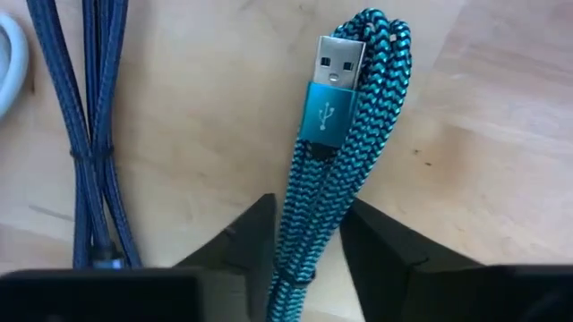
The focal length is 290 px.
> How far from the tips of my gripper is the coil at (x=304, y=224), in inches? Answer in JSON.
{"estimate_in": 0.9}
